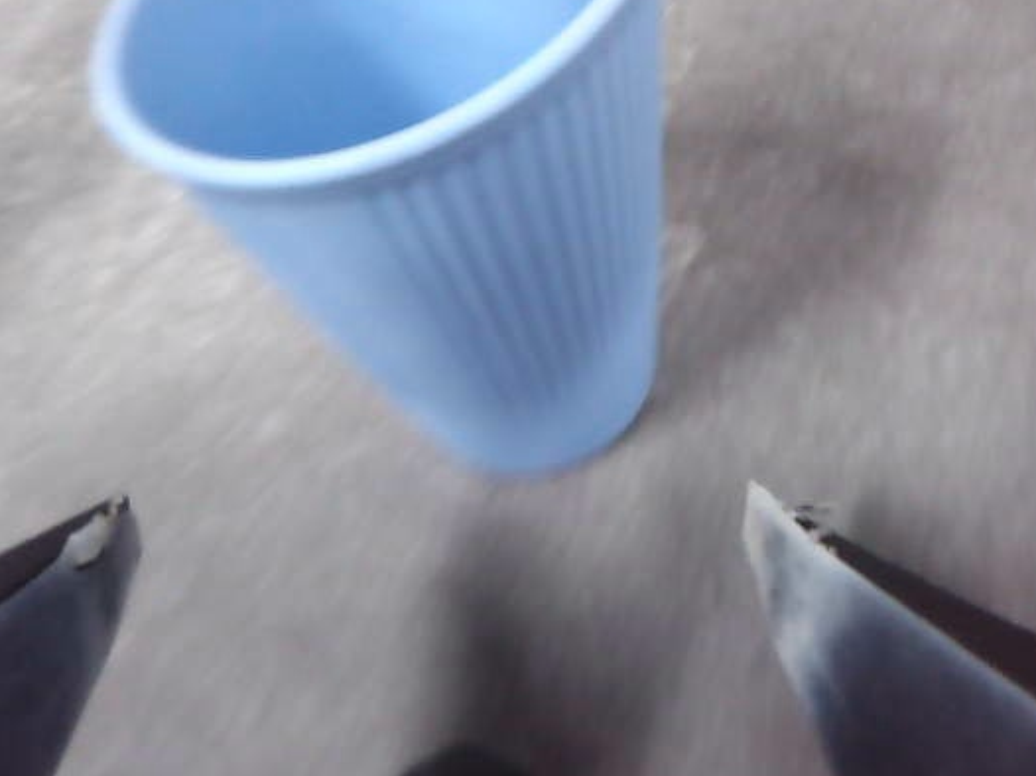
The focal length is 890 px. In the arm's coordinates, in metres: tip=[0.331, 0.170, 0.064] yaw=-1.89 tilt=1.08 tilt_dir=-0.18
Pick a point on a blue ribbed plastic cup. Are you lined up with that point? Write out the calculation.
Blue ribbed plastic cup: at (392, 77)
Where the gripper would land if lowered straight down: (516, 651)
Error right in the image ~ -0.008 m
Error up in the image ~ 0.090 m
Image right, in the arm's axes = (cos(yaw), sin(yaw)) = (cos(-1.89), sin(-1.89)) = (-0.314, -0.949)
Image up, in the arm's axes = (-sin(yaw), cos(yaw)) = (0.949, -0.314)
Move = error right * image right + error up * image up = -0.008 * (-0.314, -0.949) + 0.090 * (0.949, -0.314) = (0.088, -0.021) m
Target = tip + move = (0.331, 0.170) + (0.088, -0.021) = (0.419, 0.149) m
Distance to move = sqrt(0.088**2 + (-0.021)**2) = 0.090 m
Lined up (within 0.02 m)? 0.090 >= 0.02, so no
